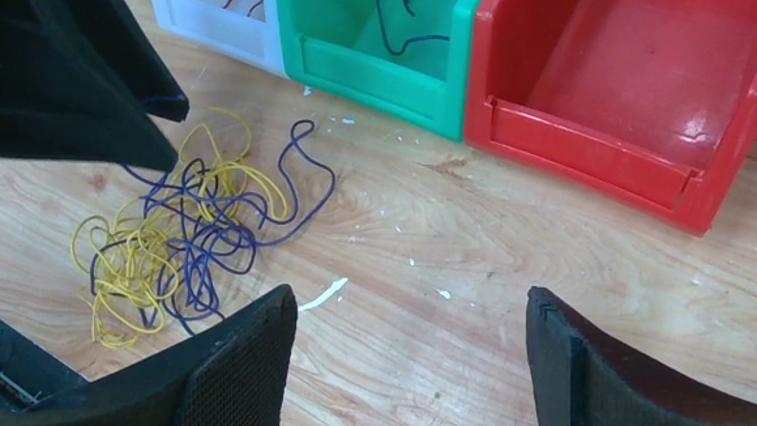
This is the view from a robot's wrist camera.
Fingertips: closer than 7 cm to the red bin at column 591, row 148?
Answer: Nope.
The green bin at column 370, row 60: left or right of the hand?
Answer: Pretty sure it's left.
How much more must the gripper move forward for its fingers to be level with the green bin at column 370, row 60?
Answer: 17.4 cm forward.
